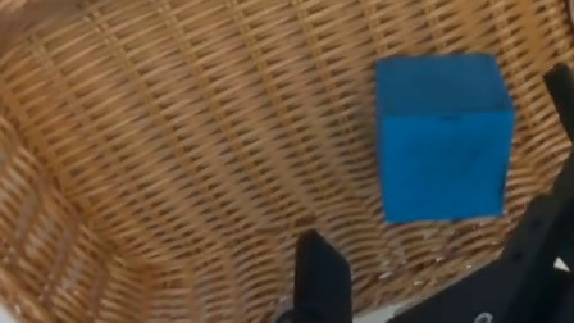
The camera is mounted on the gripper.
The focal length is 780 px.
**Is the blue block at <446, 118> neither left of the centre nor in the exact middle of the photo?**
yes

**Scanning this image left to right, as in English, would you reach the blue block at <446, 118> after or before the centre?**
after

